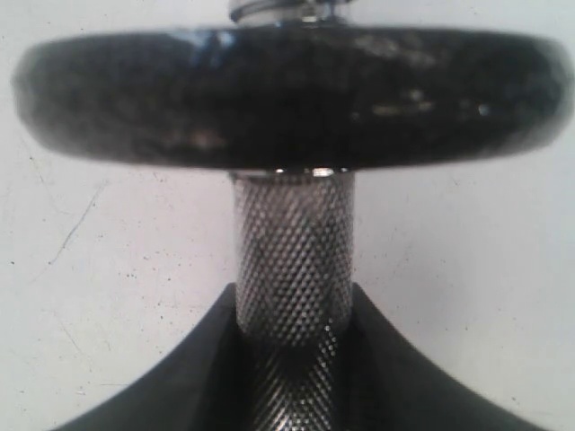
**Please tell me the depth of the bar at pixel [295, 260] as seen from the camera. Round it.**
0.09 metres.

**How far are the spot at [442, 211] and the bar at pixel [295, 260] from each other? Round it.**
roughly 0.10 metres

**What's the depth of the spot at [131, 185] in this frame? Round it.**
0.19 metres, roughly.

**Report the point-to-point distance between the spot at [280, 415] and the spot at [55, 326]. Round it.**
0.14 metres

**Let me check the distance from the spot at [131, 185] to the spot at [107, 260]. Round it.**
Somewhere around 0.03 metres.

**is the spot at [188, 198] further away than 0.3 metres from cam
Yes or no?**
No

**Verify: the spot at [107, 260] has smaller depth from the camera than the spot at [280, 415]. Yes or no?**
No

